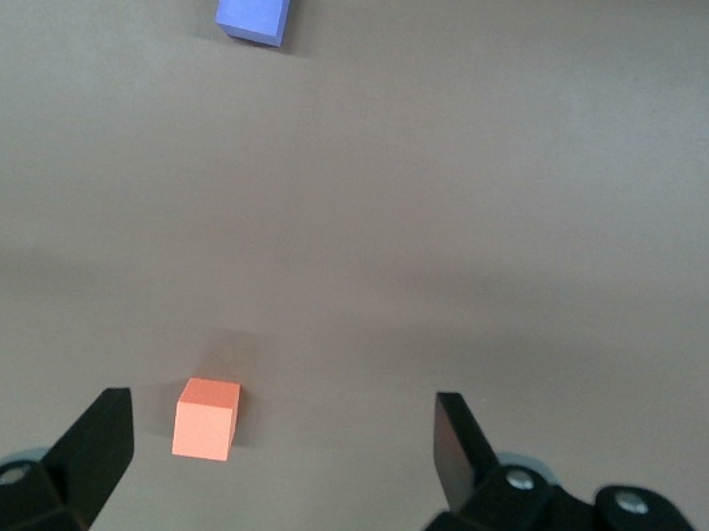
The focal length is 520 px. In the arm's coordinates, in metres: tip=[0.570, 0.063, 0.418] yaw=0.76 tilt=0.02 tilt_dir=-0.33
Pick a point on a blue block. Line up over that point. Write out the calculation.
Blue block: at (252, 12)
Spot straight below the gripper: (305, 218)
Error right in the picture ≈ -0.047 m
Error up in the picture ≈ 0.207 m
Picture right, in the arm's axes = (cos(yaw), sin(yaw)) = (cos(0.76), sin(0.76)) = (0.725, 0.689)
Picture up, in the arm's axes = (-sin(yaw), cos(yaw)) = (-0.689, 0.725)
Move = error right × picture right + error up × picture up = -0.047 × (0.725, 0.689) + 0.207 × (-0.689, 0.725) = (-0.177, 0.118) m
New position = tip + move = (0.570, 0.063) + (-0.177, 0.118) = (0.393, 0.181) m
Length of the move = √((-0.177)² + 0.118²) = 0.213 m
Already lined up (within 0.02 m)? 0.213 ≥ 0.02, so no
